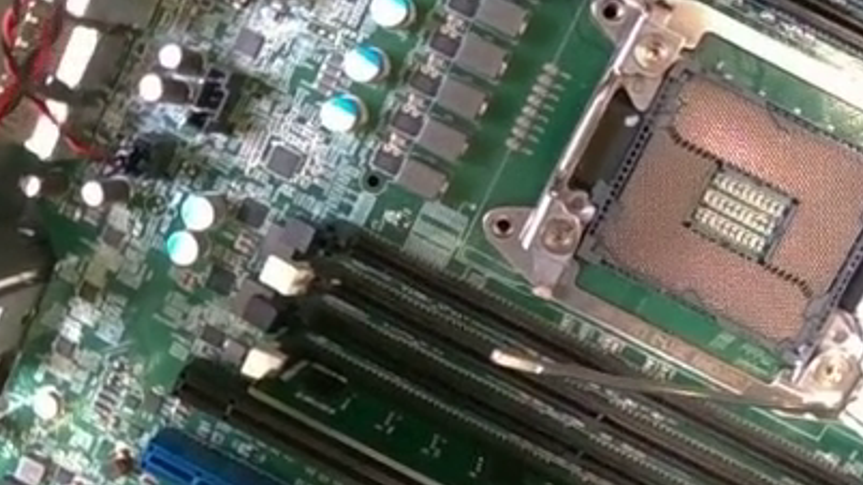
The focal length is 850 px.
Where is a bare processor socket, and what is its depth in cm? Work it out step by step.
Location: (741, 204)
Edges: (674, 363), (819, 71)
Size in pixels = sqrt((819 - 674)**2 + (363 - 71)**2) = 326 px
Physical size ~ 7.6 cm
Distance = focal length * physical size / size in pixels = 850 * 7.6 / 326 = 19.8 cm
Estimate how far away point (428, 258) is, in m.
0.20
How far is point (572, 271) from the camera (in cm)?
20.0
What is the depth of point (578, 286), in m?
0.20
